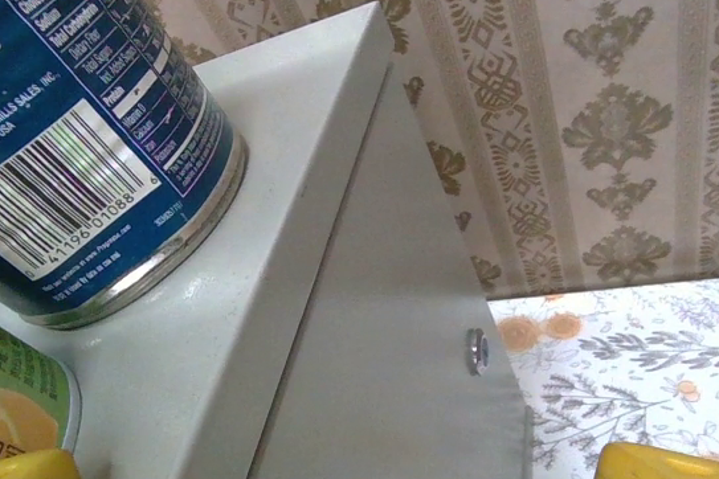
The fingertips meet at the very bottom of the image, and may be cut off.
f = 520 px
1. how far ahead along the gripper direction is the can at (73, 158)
roughly 4 cm
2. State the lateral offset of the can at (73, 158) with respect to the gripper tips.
left 6 cm
